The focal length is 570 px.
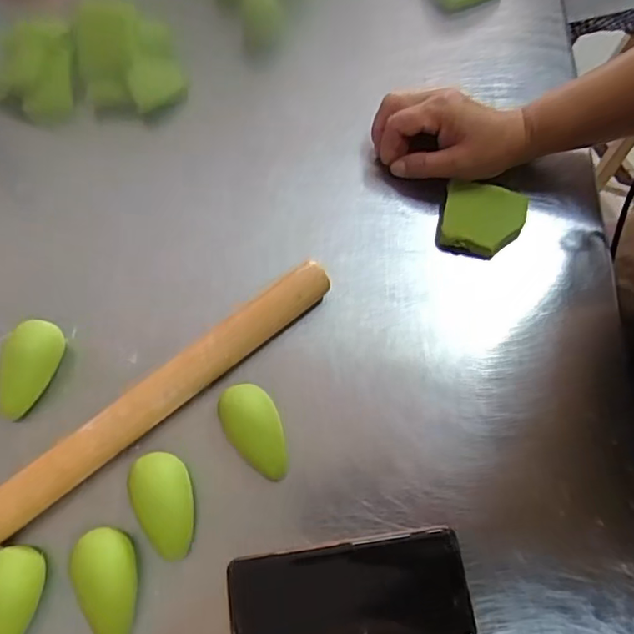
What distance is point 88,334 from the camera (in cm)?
45.3

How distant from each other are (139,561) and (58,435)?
0.115 meters

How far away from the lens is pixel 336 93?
1.843 feet

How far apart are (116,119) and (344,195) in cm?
22.7

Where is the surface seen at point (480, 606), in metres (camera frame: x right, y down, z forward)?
(0.112, 0.197, 0.386)

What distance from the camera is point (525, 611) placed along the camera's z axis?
0.386 m

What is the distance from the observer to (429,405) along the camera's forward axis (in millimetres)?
438

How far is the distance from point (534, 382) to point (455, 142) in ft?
0.677

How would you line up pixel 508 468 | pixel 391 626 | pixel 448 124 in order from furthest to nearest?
pixel 448 124 → pixel 508 468 → pixel 391 626

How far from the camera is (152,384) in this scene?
0.409 m

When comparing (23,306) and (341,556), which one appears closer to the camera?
(341,556)

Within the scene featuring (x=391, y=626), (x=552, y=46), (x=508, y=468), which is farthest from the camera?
(x=552, y=46)

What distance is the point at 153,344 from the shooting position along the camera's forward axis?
17.59 inches

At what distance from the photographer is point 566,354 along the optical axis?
452mm

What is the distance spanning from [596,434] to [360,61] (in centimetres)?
41.2

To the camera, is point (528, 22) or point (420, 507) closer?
point (420, 507)

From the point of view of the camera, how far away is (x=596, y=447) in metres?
0.430

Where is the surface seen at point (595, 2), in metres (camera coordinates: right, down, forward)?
(0.331, -0.373, 0.674)

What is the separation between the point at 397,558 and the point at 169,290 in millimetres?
265

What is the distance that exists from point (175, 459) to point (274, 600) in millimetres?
116

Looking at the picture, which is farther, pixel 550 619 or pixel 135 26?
pixel 135 26

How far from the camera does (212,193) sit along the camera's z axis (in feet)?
1.622

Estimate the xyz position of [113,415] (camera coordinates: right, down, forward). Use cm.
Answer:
(-14.3, 6.9, 39.8)
